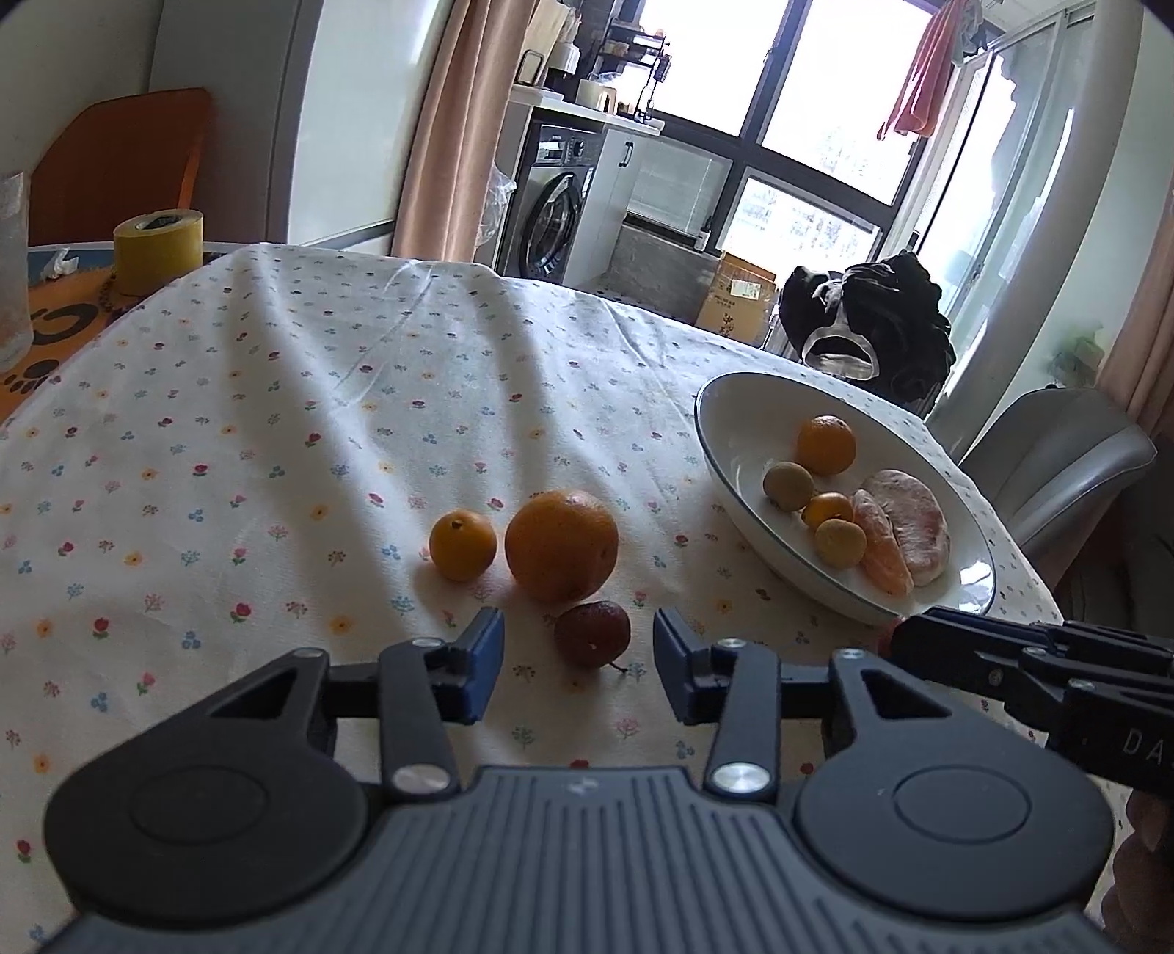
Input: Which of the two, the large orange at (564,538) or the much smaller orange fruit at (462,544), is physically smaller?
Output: much smaller orange fruit
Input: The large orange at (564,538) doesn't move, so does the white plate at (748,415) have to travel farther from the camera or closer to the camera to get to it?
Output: closer
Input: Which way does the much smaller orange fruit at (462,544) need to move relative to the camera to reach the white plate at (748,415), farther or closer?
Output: farther
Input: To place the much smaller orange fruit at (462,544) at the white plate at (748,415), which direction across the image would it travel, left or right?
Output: right
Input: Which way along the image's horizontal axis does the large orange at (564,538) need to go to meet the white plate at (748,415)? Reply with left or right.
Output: right
